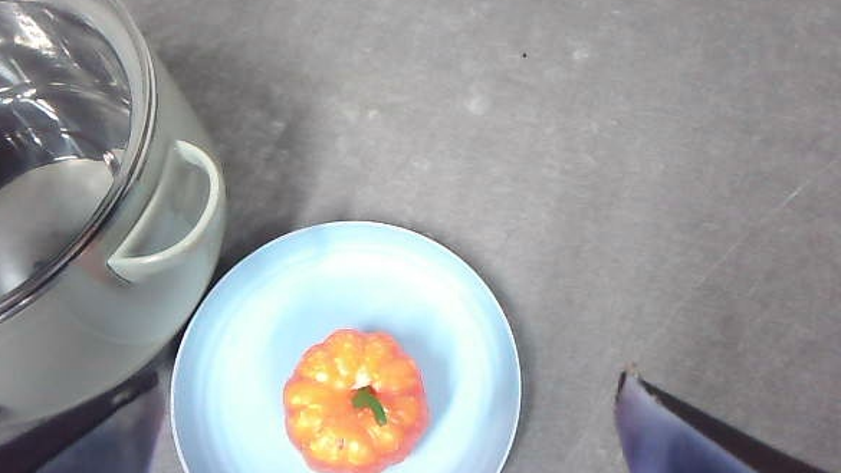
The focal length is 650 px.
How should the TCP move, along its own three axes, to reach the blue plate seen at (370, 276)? Left by 0.5 in, down by 3.4 in and forward by 10.6 in.
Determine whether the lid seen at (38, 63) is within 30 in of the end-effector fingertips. Yep.
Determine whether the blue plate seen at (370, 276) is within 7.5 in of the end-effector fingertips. Nope.
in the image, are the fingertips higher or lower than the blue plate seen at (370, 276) Lower.
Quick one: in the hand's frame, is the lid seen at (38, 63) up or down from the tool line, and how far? Up by 1.7 in.
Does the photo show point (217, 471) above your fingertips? Nope.
